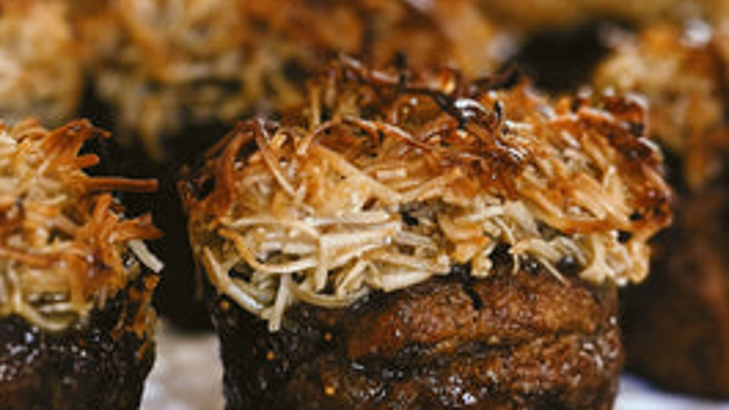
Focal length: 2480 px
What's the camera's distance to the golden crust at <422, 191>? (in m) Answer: 0.347 m
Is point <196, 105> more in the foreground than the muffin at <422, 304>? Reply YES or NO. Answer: NO
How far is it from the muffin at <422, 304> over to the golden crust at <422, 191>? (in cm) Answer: 1.7 cm
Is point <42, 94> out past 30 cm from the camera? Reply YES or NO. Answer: YES
